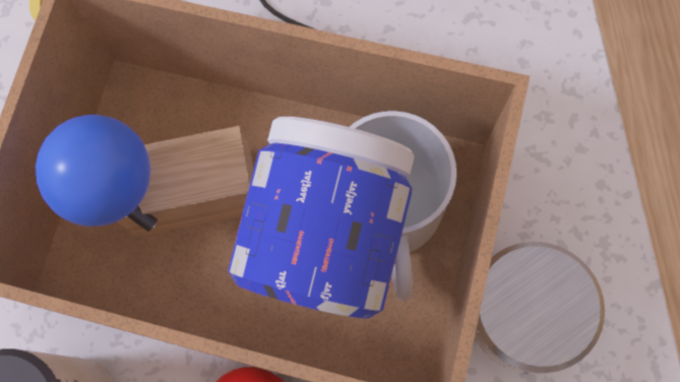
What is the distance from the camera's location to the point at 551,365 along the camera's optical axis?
0.52 meters

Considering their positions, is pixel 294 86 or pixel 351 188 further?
pixel 294 86

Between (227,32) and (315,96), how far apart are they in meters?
0.10

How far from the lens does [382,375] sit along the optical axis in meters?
0.55

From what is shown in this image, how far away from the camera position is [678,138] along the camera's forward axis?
4.642 ft

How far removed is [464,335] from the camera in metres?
0.44

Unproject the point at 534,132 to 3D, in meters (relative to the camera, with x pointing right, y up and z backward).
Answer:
(0.140, 0.042, -0.597)

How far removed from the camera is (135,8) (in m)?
0.51

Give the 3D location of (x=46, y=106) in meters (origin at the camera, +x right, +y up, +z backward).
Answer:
(-0.191, 0.055, -0.523)

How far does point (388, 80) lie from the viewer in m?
0.52

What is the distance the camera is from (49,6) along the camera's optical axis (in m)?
0.50

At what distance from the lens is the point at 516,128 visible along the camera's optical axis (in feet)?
1.55

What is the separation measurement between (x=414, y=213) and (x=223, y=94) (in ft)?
0.55

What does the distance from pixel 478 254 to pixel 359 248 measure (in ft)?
0.26

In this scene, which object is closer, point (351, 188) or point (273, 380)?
point (351, 188)

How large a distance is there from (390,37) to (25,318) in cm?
33.7

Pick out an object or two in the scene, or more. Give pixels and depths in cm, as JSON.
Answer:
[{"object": "jar", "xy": [323, 217], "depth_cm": 41.1}, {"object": "block", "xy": [196, 180], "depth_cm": 53.0}, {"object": "ball", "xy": [93, 170], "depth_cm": 45.2}]

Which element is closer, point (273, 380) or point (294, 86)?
point (273, 380)
